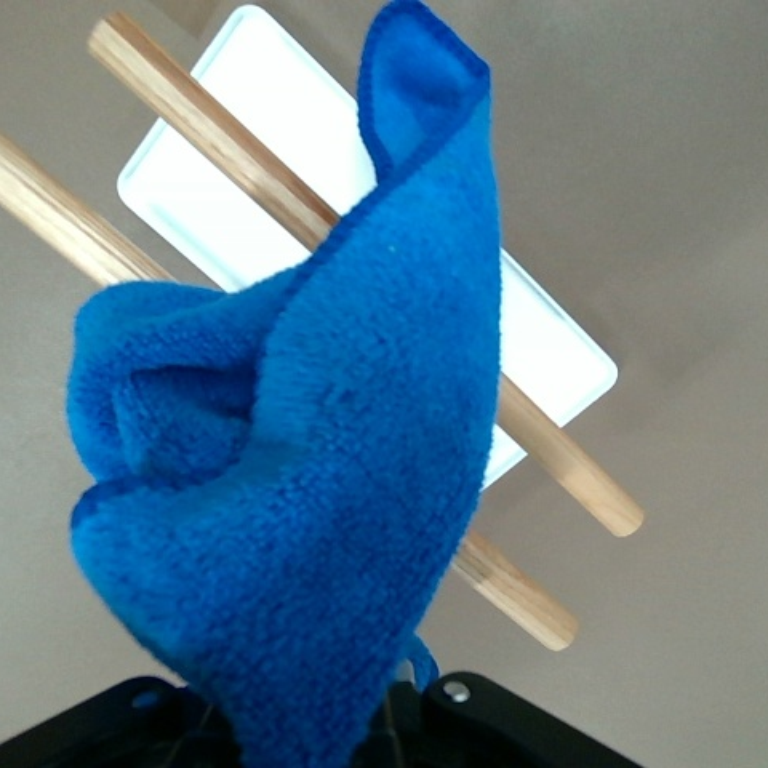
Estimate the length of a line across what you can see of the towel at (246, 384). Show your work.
Actual span ≈ 7.8 cm
Edge pixels: (69, 384), (496, 384)
Apparent span = 496 − 69 = 427 px
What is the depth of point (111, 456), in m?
0.11
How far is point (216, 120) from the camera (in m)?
0.18
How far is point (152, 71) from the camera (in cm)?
17.2
